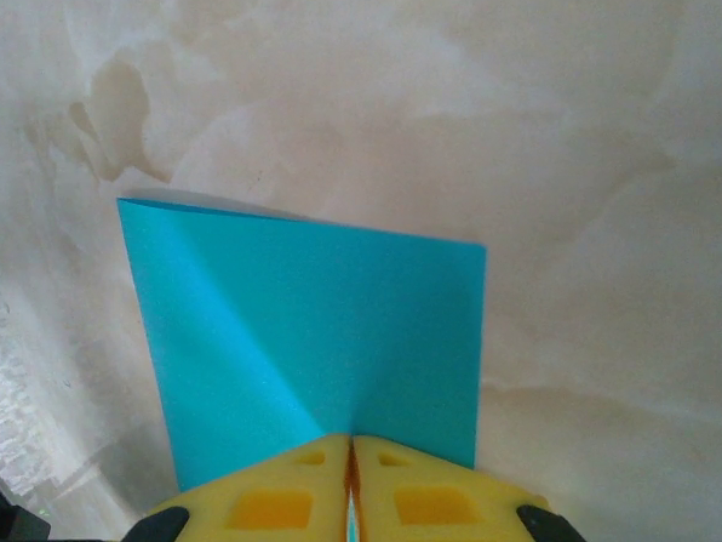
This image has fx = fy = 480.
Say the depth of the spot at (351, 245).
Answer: It's 7.8 cm away.
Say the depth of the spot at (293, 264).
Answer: It's 8.8 cm away.
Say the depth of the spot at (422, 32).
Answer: It's 6.2 cm away.
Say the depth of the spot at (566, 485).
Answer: It's 6.7 cm away.
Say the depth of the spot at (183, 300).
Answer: It's 11.5 cm away.
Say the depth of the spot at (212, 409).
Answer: It's 12.2 cm away.
